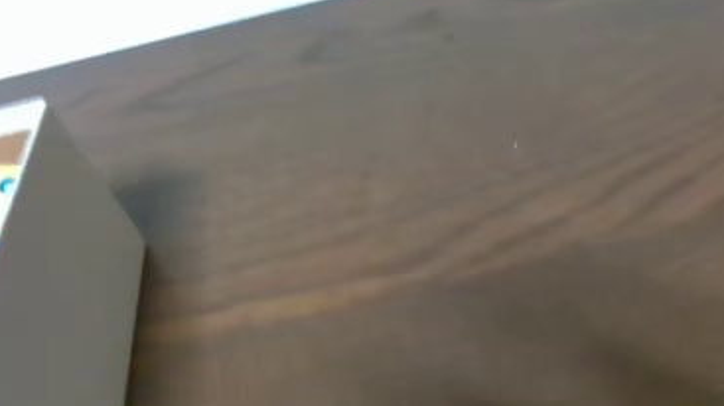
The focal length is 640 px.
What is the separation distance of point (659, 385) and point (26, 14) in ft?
1.817

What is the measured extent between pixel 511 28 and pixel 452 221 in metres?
0.201

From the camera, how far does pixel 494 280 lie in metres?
0.312

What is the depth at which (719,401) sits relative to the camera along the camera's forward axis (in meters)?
0.238

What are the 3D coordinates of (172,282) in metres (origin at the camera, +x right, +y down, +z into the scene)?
(-0.103, 0.045, 0.367)

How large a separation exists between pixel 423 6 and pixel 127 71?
0.814 feet

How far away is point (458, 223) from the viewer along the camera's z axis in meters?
0.347

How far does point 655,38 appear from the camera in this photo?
0.429 meters

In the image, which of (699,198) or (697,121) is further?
(697,121)

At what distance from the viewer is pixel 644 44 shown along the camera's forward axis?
428 millimetres

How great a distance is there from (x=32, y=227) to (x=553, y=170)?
25.9 centimetres

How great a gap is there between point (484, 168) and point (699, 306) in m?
0.147

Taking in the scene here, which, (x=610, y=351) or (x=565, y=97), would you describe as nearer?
(x=610, y=351)

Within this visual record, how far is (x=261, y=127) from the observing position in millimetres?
458

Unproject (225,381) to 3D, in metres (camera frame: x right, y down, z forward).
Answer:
(-0.063, 0.085, 0.310)

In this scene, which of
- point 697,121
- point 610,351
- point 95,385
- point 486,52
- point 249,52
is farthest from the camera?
point 249,52

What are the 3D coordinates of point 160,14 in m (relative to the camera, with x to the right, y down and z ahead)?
(-0.166, -0.157, 0.576)

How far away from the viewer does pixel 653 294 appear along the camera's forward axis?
283 mm

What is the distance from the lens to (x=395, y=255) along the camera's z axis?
0.341 m

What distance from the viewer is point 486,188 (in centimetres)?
36.1

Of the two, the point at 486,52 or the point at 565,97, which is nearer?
the point at 565,97

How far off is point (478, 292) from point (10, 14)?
46.6cm

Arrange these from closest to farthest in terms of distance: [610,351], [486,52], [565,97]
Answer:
[610,351]
[565,97]
[486,52]
